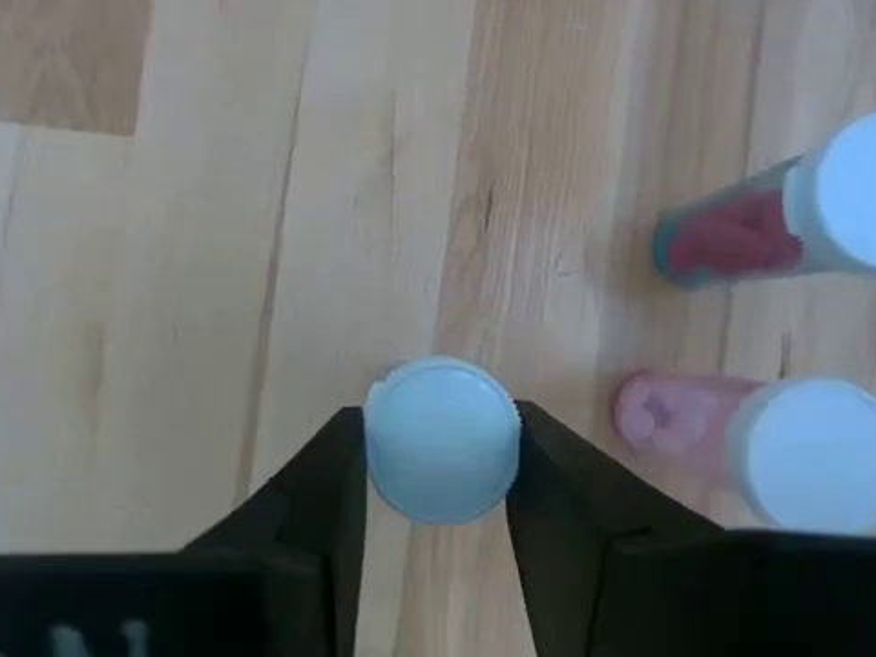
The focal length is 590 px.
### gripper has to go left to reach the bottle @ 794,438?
No.

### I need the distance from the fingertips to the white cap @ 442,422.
1.7 cm from the fingertips.

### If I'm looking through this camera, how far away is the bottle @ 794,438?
It's roughly 9.5 cm from the lens.

